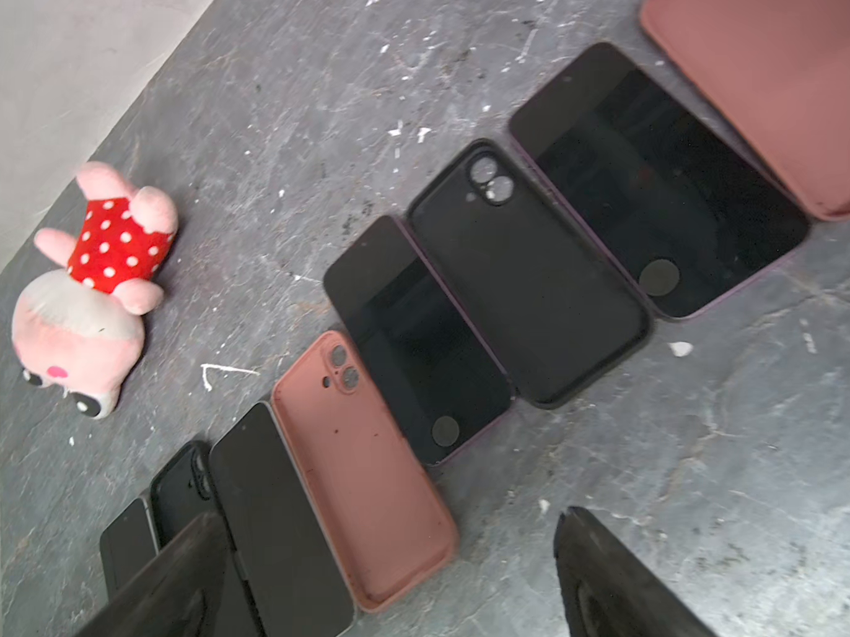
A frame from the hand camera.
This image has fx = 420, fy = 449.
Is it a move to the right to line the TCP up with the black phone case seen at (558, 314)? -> Yes.
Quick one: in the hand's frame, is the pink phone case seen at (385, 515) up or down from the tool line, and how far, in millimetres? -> Down by 130 mm.
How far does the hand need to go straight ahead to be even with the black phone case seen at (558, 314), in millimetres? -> 140 mm.
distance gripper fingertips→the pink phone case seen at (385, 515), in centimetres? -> 16.9 cm.
